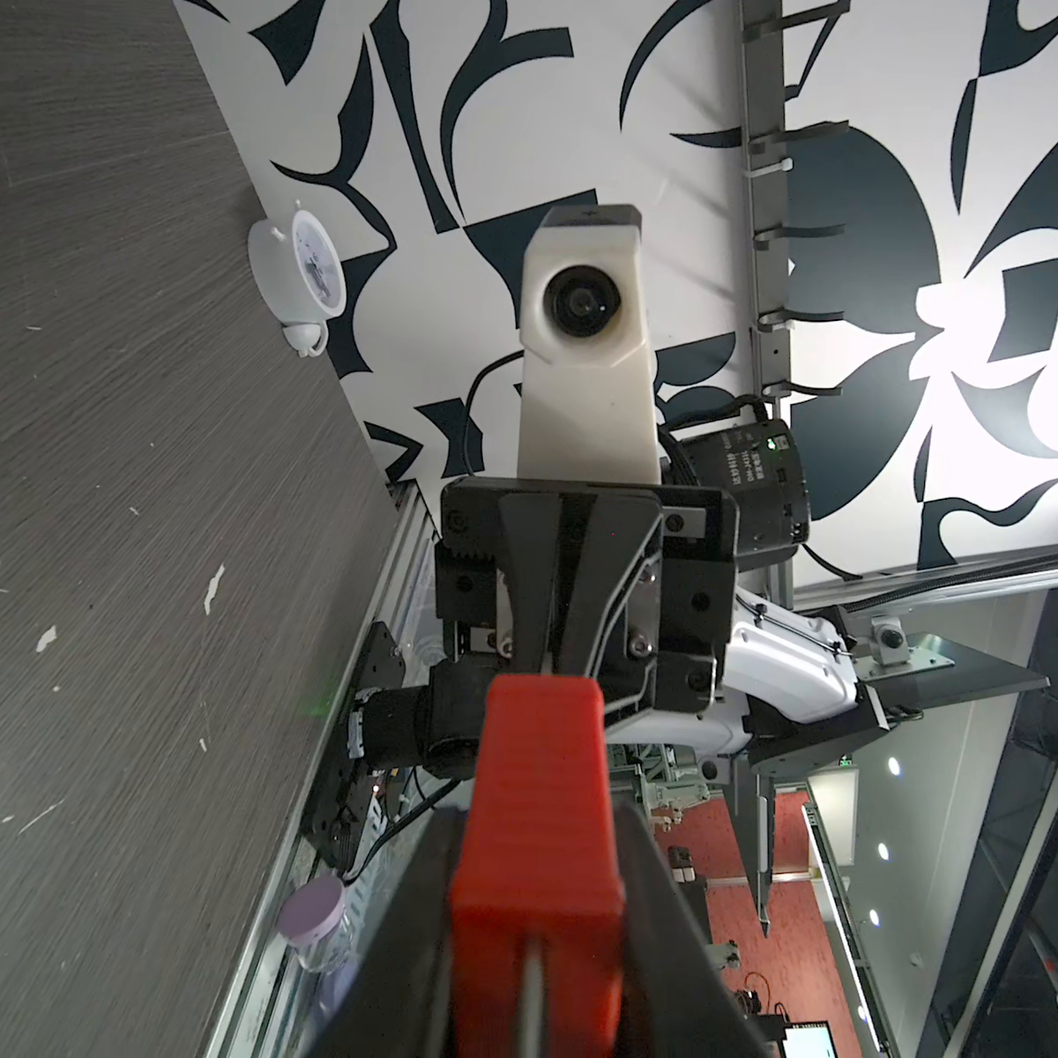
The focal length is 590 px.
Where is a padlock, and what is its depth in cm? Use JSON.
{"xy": [536, 805], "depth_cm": 7.8}
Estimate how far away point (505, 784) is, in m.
0.082
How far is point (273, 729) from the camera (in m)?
0.423
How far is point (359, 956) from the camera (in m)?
0.074
